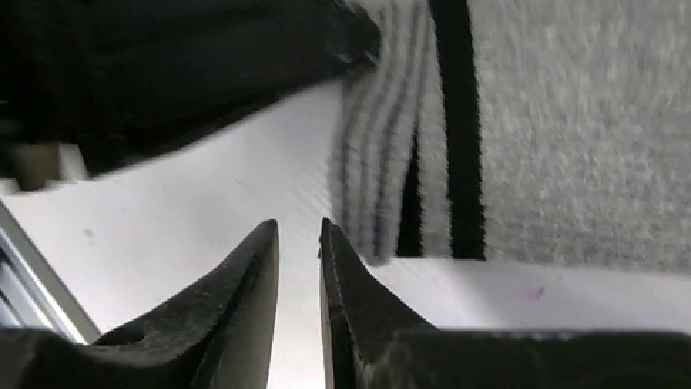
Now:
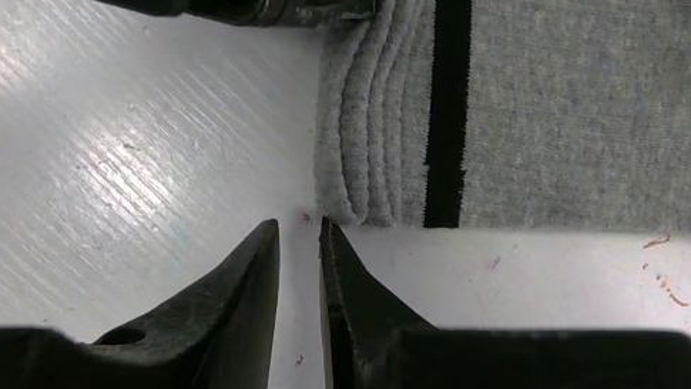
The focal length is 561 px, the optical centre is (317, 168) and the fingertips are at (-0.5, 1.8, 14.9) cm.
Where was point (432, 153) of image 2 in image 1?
[453, 188]
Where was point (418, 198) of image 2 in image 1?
[443, 232]
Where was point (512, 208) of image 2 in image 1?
[539, 245]
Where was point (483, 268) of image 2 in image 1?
[526, 297]
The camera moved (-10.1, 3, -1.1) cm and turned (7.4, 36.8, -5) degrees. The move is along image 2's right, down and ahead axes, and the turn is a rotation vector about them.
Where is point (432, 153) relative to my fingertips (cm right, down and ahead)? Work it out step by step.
Match in image 1: (453, 188)
Lens distortion: small
Corrected for the turn = (453, 188) rotated by (-7.4, -36.8, 5) degrees = (70, 263)
Parallax in x = 70 - 432 = -362 px
Pixels from centre = 70 - 317 = -247 px
Depth = (focal length × move right - pixels from centre × move ahead) / parallax = (561 × (-10.1) - (-247) × (-1.1)) / (-362) = (-5666.1 - 271.7) / (-362) = -5937.8 / (-362) = 16.4 cm
Right of the camera = (x - centre x) × depth / focal length = (432 - 317) × 16.4 / 561 = 3.4 cm
Down from the camera = (y - centre y) × depth / focal length = (153 - 168) × 16.4 / 561 = -0.4 cm
Offset = (right, down, depth) - fingertips = (3.4, -0.4, 16.4) - (-0.5, 1.8, 14.9) = (3.9, -2.2, 1.5) cm
Between the fingers? no
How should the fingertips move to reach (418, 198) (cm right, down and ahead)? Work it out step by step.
Match in image 1: (443, 232)
Lens distortion: small
Corrected for the turn = (443, 232) rotated by (-7.4, -36.8, 5) degrees = (53, 312)
Parallax in x = 53 - 418 = -365 px
Pixels from centre = 53 - 317 = -264 px
Depth = (focal length × move right - pixels from centre × move ahead) / parallax = (561 × (-10.1) - (-264) × (-1.1)) / (-365) = (-5666.1 - 290.4) / (-365) = -5956.5 / (-365) = 16.3 cm
Right of the camera = (x - centre x) × depth / focal length = (418 - 317) × 16.3 / 561 = 2.9 cm
Down from the camera = (y - centre y) × depth / focal length = (198 - 168) × 16.3 / 561 = 0.9 cm
Offset = (right, down, depth) - fingertips = (2.9, 0.9, 16.3) - (-0.5, 1.8, 14.9) = (3.4, -0.9, 1.4) cm
Between the fingers? no
